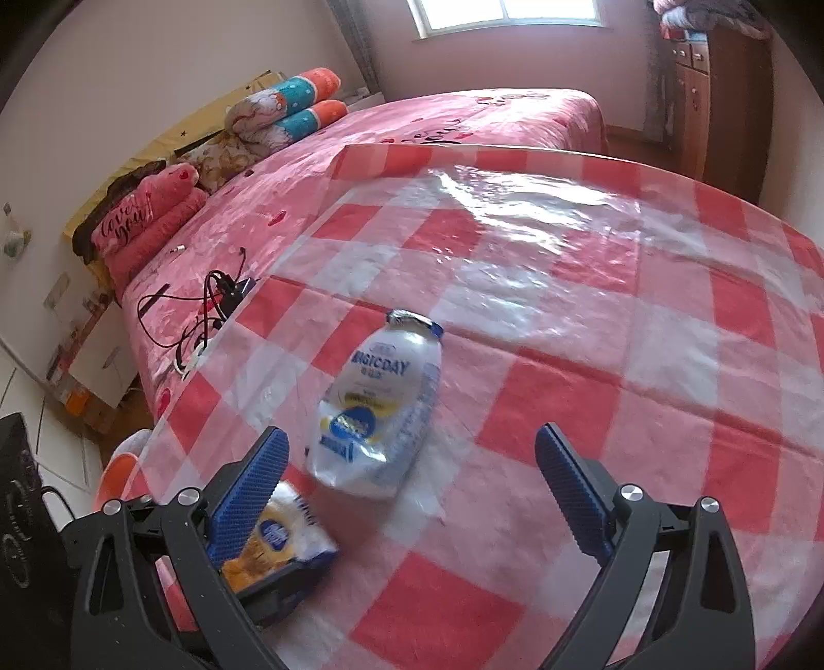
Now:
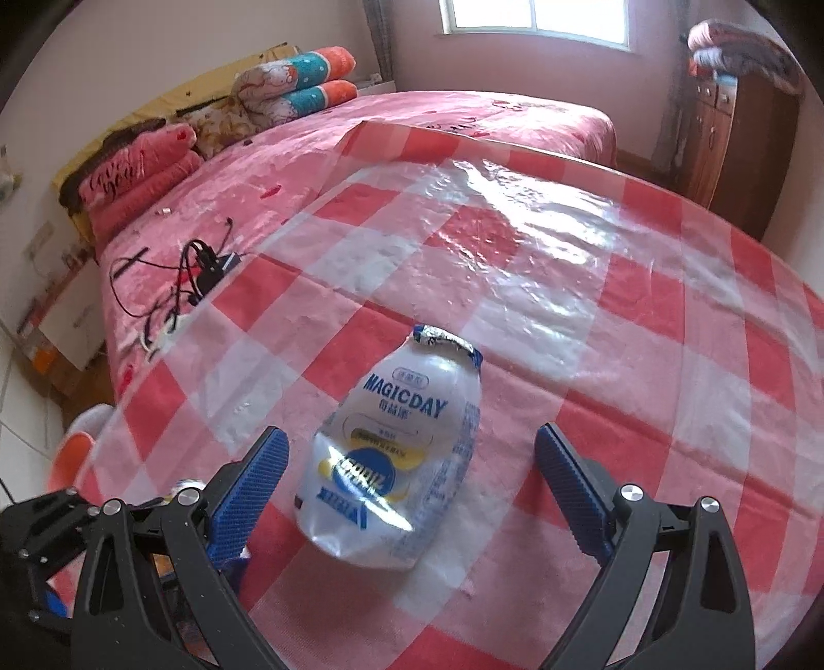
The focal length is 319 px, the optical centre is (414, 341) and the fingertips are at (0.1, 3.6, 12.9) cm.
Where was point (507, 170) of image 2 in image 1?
[475, 170]
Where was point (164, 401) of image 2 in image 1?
[202, 404]
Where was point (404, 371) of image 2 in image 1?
[378, 344]
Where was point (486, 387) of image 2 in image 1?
[449, 353]
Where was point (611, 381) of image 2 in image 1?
[560, 336]
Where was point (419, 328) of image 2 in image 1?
[390, 312]
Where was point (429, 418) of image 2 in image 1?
[397, 376]
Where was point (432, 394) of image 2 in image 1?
[397, 357]
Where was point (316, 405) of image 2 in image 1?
[321, 383]
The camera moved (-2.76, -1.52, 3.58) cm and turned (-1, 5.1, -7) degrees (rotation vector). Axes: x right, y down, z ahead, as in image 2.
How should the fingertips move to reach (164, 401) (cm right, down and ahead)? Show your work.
Match in image 1: (202, 404)
Lens distortion: too large to triangulate
Depth by eye ≈ 15.4 cm
Right of the camera ≈ -16.1 cm
Down from the camera ≈ 3.8 cm
From the fingertips = (right, down, depth) - fingertips = (-16.1, 3.8, 15.4) - (0.1, 3.6, 12.9) = (-16.2, 0.2, 2.5) cm
If I closed now, would that point be between the fingertips? no
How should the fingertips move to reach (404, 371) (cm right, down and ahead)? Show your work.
Match in image 1: (378, 344)
Lens distortion: small
Without the rotation = (378, 344) rotated by (1, -5.1, 7) degrees = (349, 332)
Disparity in x = 349 - 404 = -55 px
Pixels from centre = 349 - 414 = -65 px
Depth = (focal length * move right - pixels from centre * move ahead) / disparity = (319 * (-2.76) - (-65) * 3.58) / (-55) = (-880.44 - (-232.7)) / (-55) = -647.74 / (-55) = 11.8 cm
Right of the camera = (x - centre x) * depth / focal length = (404 - 414) * 11.8 / 319 = -0.4 cm
Down from the camera = (y - centre y) * depth / focal length = (371 - 341) * 11.8 / 319 = 1.1 cm
From the fingertips = (right, down, depth) - fingertips = (-0.4, 1.1, 11.8) - (0.1, 3.6, 12.9) = (-0.5, -2.5, -1.1) cm
If I closed now, would that point be between the fingertips? no
